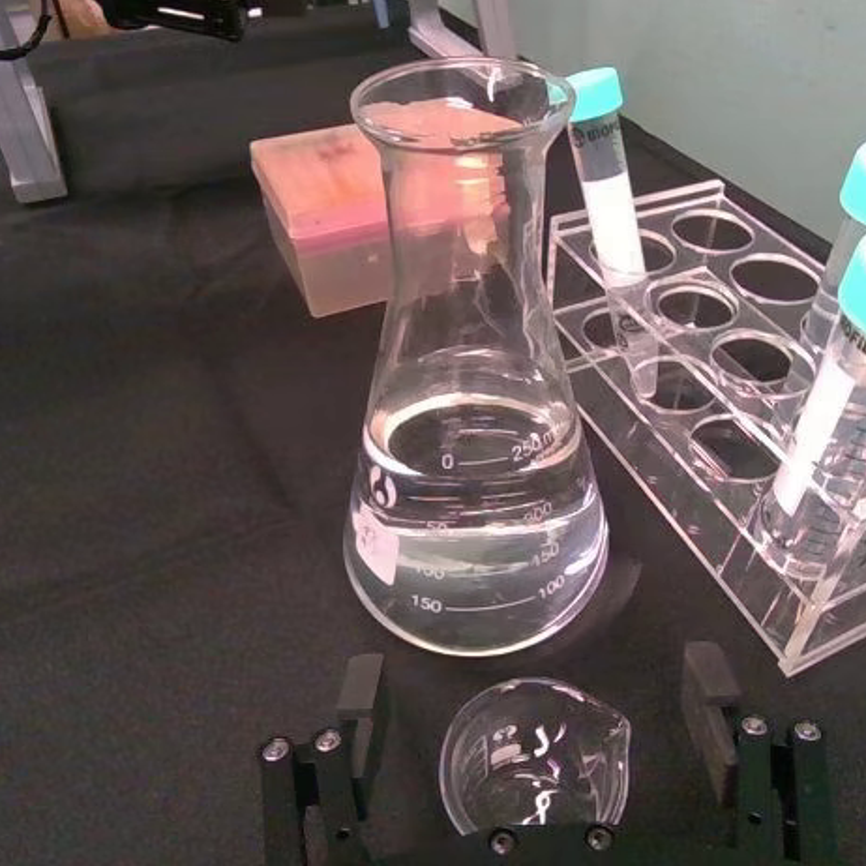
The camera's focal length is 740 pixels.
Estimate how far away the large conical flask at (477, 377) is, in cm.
19.6
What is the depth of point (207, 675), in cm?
21.7
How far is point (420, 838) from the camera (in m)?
0.19
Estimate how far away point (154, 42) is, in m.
0.62
